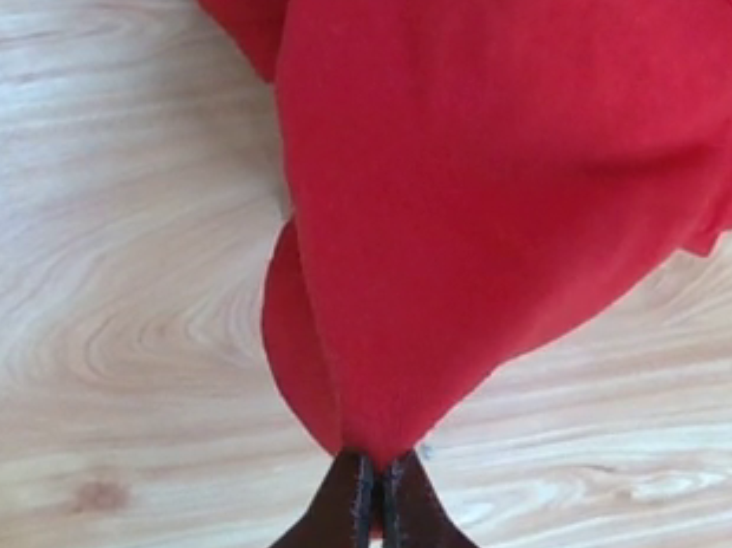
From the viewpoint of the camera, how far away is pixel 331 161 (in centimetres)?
24.2

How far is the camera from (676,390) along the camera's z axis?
0.326 metres

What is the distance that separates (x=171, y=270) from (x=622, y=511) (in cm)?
19.0

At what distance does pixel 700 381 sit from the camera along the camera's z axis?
0.327 m

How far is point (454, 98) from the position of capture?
0.259 meters

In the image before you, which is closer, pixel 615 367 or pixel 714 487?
pixel 615 367

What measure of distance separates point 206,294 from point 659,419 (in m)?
0.169

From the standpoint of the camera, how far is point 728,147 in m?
0.289

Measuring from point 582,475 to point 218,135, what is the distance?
0.579ft

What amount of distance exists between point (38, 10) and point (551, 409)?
201 millimetres

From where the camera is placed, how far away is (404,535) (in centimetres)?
10.2

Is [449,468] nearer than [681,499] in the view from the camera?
Yes

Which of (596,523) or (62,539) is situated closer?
(62,539)

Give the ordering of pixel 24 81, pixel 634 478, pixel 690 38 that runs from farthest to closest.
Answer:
pixel 634 478
pixel 690 38
pixel 24 81

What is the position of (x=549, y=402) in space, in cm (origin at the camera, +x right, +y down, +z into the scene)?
(6.3, 4.5, 31.5)

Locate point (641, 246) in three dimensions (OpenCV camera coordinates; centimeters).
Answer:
(7.9, -0.8, 26.5)

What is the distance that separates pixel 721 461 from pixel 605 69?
0.534 feet

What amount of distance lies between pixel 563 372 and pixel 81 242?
0.161m

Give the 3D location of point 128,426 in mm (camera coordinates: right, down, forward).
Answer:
(-73, 47, 283)

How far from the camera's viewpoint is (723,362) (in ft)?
1.073

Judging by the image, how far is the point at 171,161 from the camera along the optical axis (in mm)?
261

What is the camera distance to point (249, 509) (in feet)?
0.988

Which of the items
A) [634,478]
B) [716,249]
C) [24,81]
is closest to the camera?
[24,81]
